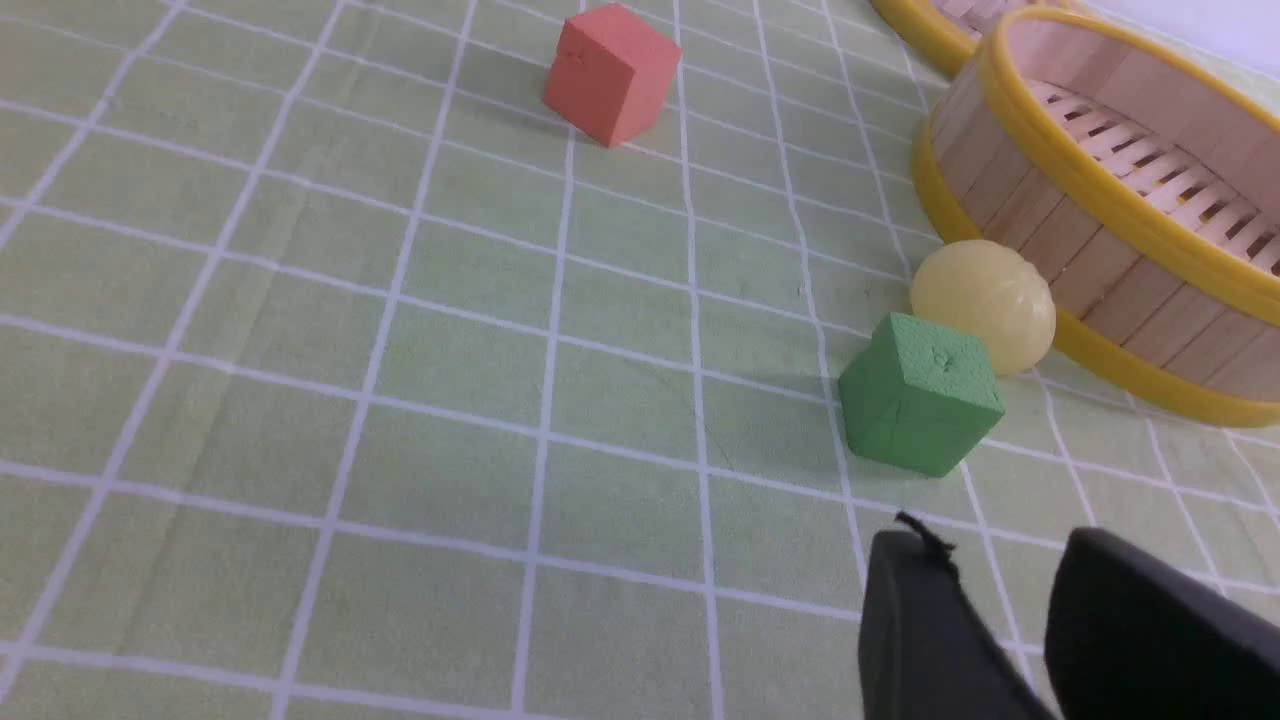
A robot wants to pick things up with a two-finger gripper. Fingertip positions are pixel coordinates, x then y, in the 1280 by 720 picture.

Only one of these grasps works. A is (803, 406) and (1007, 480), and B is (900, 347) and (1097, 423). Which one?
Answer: A

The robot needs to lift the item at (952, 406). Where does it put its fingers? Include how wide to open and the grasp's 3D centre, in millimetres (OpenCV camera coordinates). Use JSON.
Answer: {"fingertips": [[789, 372], [1009, 456]], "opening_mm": 80, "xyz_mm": [83, 14, 294]}

